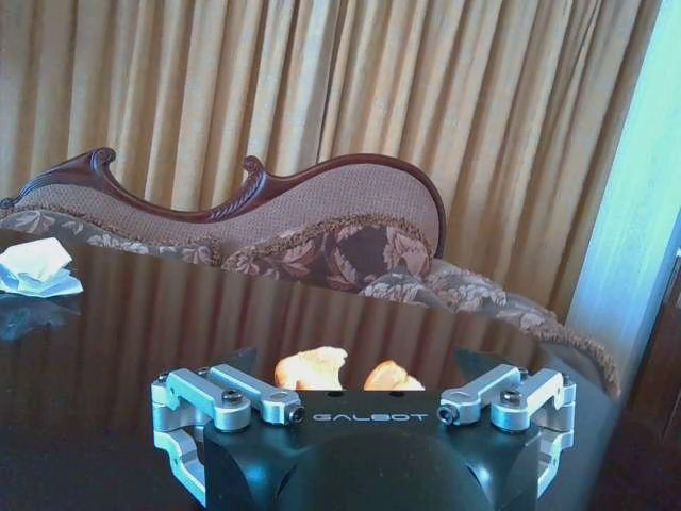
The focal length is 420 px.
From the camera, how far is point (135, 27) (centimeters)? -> 195.6 cm.
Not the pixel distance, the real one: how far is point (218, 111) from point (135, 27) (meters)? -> 0.530 m.
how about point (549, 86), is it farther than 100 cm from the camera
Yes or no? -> Yes.
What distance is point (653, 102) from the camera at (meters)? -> 1.650 m.
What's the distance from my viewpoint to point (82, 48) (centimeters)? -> 196.5 cm.
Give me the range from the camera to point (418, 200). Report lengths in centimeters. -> 161.8 cm.
